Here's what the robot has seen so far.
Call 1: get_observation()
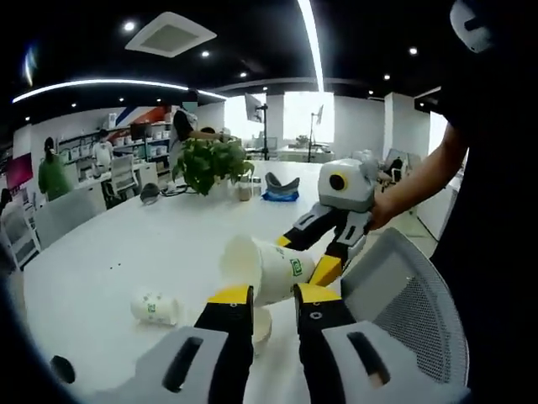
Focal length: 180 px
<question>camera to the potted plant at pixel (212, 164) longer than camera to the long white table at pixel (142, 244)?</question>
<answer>Yes.</answer>
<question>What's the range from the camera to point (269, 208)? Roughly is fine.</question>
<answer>77 cm.</answer>
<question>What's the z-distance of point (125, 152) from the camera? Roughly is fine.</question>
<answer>338 cm.</answer>
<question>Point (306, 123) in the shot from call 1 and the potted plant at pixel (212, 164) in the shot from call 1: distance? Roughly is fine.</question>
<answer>508 cm.</answer>
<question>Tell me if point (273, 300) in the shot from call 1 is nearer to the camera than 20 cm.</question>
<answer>Yes.</answer>
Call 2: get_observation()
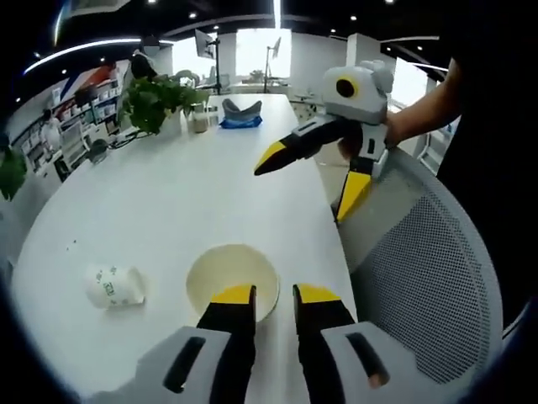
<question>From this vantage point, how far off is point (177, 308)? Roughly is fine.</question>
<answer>18 cm.</answer>
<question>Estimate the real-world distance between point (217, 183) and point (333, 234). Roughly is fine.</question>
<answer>27 cm.</answer>
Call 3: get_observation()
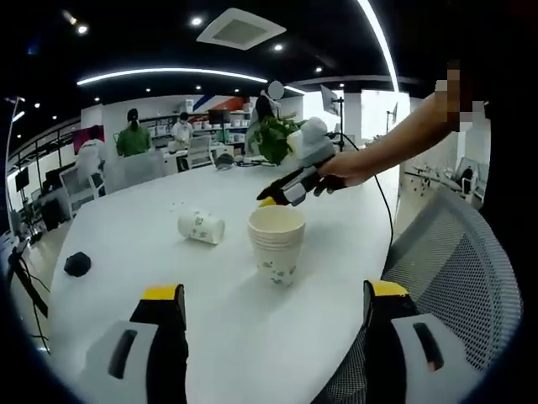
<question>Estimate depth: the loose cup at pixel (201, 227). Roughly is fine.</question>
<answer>33 cm.</answer>
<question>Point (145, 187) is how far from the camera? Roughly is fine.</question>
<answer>80 cm.</answer>
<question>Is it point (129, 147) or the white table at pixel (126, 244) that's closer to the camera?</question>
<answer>The white table at pixel (126, 244).</answer>
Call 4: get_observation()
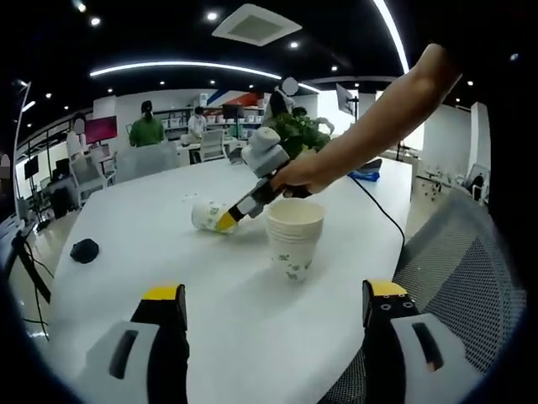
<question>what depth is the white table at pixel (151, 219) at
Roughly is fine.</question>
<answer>41 cm.</answer>
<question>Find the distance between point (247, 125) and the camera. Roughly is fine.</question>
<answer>528 cm.</answer>
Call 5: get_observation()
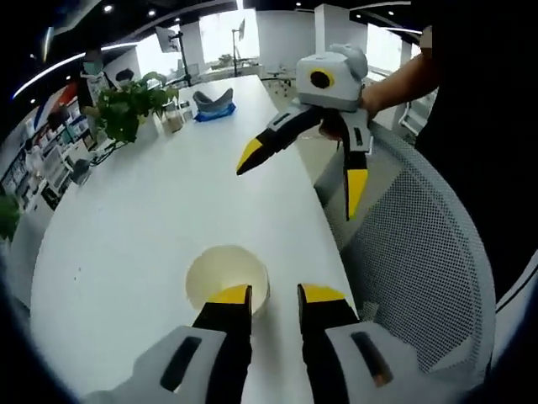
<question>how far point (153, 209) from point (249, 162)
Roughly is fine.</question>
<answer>28 cm.</answer>
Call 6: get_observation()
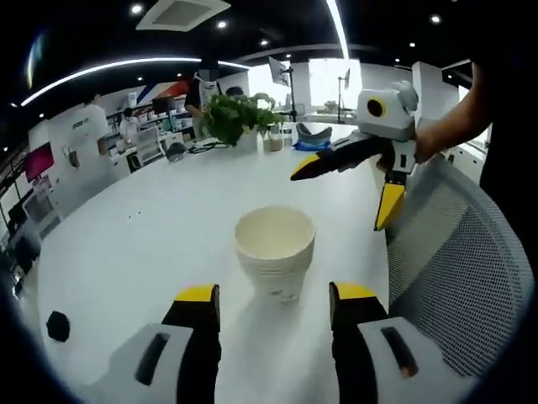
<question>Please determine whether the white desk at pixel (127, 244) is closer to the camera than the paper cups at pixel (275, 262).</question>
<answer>No.</answer>
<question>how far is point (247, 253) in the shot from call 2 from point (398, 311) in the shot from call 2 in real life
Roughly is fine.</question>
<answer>25 cm.</answer>
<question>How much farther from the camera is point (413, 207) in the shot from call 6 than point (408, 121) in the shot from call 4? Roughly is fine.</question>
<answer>6 cm.</answer>
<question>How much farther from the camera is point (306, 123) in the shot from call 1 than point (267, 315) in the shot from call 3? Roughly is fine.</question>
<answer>491 cm.</answer>
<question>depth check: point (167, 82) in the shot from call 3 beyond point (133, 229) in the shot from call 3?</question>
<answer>Yes.</answer>
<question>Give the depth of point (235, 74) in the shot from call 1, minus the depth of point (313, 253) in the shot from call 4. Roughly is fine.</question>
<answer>369 cm.</answer>
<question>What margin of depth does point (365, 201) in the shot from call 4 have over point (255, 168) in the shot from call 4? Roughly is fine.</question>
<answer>24 cm.</answer>
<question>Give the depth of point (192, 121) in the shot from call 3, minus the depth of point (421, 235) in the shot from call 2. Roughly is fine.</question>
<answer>438 cm.</answer>
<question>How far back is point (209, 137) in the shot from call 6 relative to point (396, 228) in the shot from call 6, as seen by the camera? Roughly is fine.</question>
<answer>113 cm.</answer>
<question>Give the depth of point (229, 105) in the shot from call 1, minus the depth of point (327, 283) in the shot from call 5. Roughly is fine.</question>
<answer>510 cm.</answer>
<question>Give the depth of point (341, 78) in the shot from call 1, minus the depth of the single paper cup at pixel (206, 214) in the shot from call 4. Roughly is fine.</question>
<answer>329 cm.</answer>
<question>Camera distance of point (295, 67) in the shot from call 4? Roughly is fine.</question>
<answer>385 cm.</answer>
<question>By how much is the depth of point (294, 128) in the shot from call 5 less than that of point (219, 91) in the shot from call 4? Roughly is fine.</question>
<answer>458 cm.</answer>
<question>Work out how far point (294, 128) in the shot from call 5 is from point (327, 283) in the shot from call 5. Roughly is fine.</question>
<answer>23 cm.</answer>
